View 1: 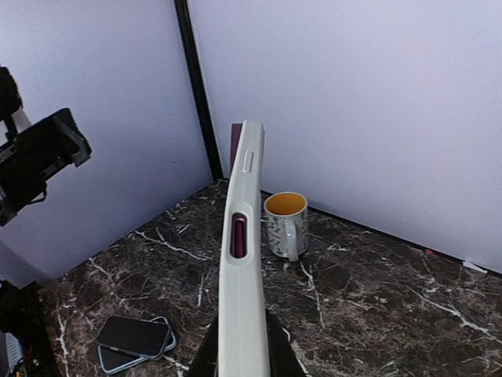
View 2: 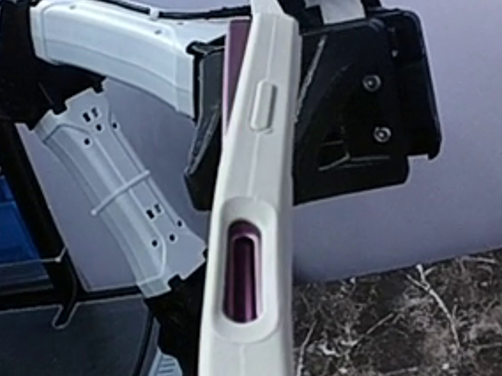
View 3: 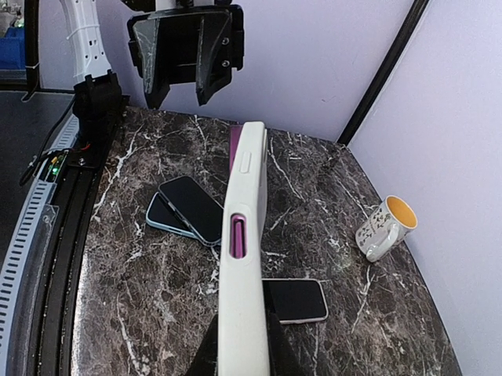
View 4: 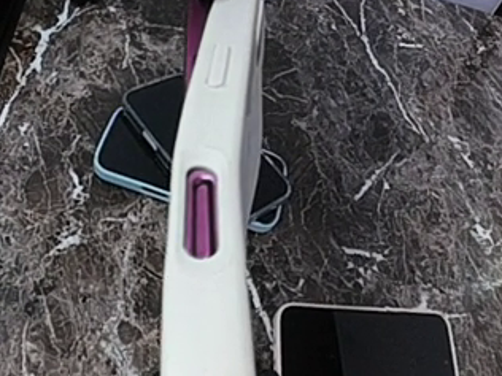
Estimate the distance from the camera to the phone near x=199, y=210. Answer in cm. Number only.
8.4

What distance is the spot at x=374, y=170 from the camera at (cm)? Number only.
50.6

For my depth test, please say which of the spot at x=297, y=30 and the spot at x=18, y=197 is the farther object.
spot at x=297, y=30

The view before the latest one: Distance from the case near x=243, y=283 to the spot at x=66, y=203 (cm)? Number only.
43.7

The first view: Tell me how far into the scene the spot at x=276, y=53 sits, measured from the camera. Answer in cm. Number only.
59.5

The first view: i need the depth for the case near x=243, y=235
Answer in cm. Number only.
8.4

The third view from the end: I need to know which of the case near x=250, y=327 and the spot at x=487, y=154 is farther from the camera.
spot at x=487, y=154

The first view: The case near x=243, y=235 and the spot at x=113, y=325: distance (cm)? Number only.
50.1

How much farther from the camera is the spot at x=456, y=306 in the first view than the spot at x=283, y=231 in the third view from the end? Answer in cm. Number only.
26.7

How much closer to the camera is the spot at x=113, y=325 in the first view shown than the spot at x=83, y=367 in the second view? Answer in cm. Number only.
26.3

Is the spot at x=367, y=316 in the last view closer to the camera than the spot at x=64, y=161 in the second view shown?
Yes

